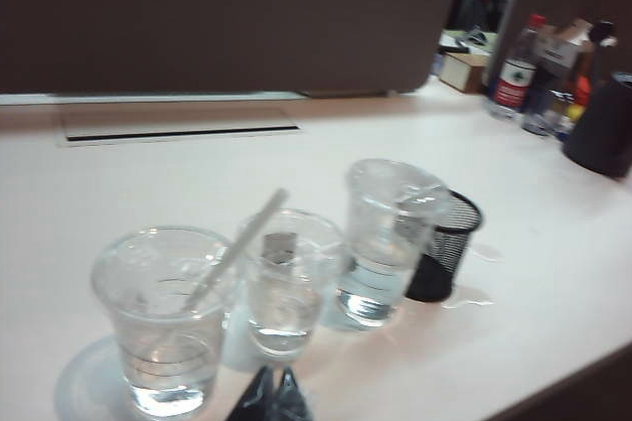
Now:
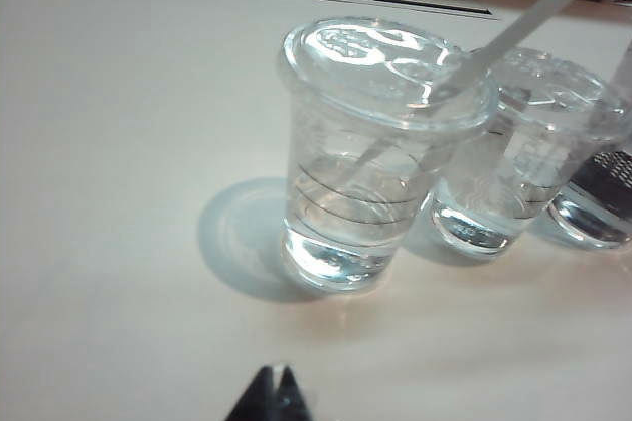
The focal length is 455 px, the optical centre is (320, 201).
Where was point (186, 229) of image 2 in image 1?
[44, 402]
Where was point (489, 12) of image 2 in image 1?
[295, 127]
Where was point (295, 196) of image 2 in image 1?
[126, 365]
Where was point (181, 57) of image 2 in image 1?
[22, 233]
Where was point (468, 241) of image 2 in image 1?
[275, 349]
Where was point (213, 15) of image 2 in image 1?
[50, 180]
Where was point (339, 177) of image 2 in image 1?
[150, 352]
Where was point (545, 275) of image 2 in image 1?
[334, 359]
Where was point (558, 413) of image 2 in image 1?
out of view
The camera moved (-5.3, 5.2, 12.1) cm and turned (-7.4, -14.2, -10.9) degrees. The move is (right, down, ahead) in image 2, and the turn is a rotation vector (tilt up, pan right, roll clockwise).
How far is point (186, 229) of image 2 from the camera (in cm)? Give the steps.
Match in image 1: (44, 402)
Lens distortion: small
Corrected for the turn = (44, 402) rotated by (7.4, 14.2, 10.9) degrees = (165, 280)
Disparity in y = 280 - 229 = 51 px
Pixels from centre = 280 - 201 = 79 px
Depth = (focal length * move down - pixels from centre * move ahead) / disparity = (455 * 5.2 - 79 * 12.1) / 51 = (2366 - 955.9) / 51 = 1410.1 / 51 = 27.6 cm
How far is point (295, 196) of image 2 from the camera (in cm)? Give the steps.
Match in image 1: (126, 365)
Lens distortion: small
Corrected for the turn = (126, 365) rotated by (7.4, 14.2, 10.9) degrees = (233, 267)
Disparity in y = 267 - 196 = 71 px
Pixels from centre = 267 - 201 = 66 px
Depth = (focal length * move down - pixels from centre * move ahead) / disparity = (455 * 5.2 - 66 * 12.1) / 71 = (2366 - 798.6) / 71 = 1567.4 / 71 = 22.1 cm
